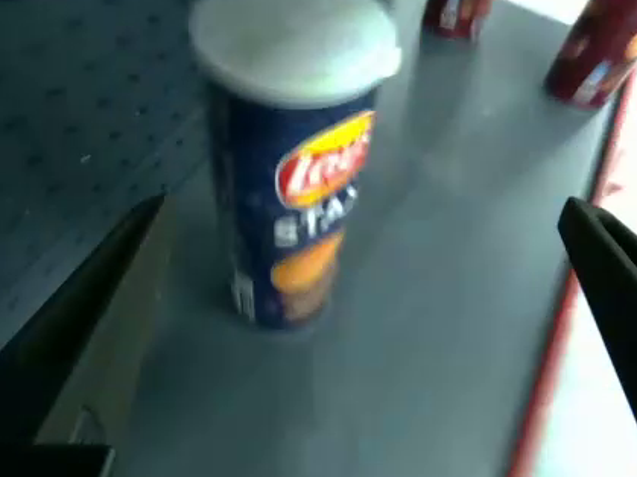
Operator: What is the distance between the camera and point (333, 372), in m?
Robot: 0.315 m
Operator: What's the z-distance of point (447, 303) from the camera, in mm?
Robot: 349 mm
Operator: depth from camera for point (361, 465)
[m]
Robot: 0.285 m
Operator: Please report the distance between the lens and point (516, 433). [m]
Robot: 0.302 m
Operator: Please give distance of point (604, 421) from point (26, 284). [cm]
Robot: 36.8 cm
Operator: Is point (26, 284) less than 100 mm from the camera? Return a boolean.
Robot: false
